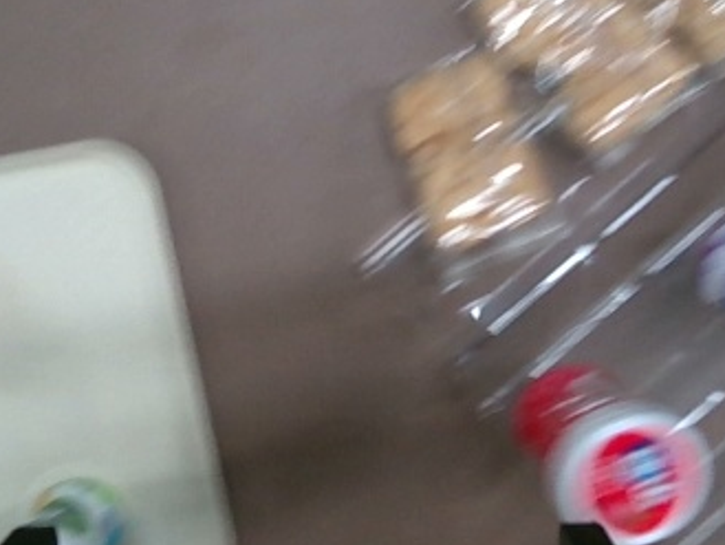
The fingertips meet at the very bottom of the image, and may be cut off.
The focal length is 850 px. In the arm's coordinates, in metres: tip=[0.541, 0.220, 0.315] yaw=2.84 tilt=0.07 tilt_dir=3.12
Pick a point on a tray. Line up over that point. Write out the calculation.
Tray: at (53, 329)
Spot straight below the gripper: (318, 271)
Gap right in the image ≈ -0.146 m
Gap up in the image ≈ -0.028 m
Image right, in the arm's axes = (cos(yaw), sin(yaw)) = (cos(2.84), sin(2.84)) = (-0.955, 0.297)
Image up, in the arm's axes = (-sin(yaw), cos(yaw)) = (-0.297, -0.955)
Move = gap right × image right + gap up × image up = -0.146 × (-0.955, 0.297) + (-0.028) × (-0.297, -0.955) = (0.148, -0.017) m
Target = tip + move = (0.541, 0.220) + (0.148, -0.017) = (0.689, 0.203) m
Length of the move = √(0.148² + (-0.017)²) = 0.149 m
Already lined up (within 0.02 m)? 0.149 ≥ 0.02, so no
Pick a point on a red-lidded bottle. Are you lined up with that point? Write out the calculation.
Red-lidded bottle: at (618, 468)
Spot straight below the gripper: (318, 271)
Gap right in the image ≈ 0.115 m
Gap up in the image ≈ -0.056 m
Image right, in the arm's axes = (cos(yaw), sin(yaw)) = (cos(2.84), sin(2.84)) = (-0.955, 0.297)
Image up, in the arm's axes = (-sin(yaw), cos(yaw)) = (-0.297, -0.955)
Move = gap right × image right + gap up × image up = 0.115 × (-0.955, 0.297) + (-0.056) × (-0.297, -0.955) = (-0.093, 0.088) m
Target = tip + move = (0.541, 0.220) + (-0.093, 0.088) = (0.448, 0.308) m
Length of the move = √((-0.093)² + 0.088²) = 0.128 m
Lined up (within 0.02 m)? 0.128 ≥ 0.02, so no
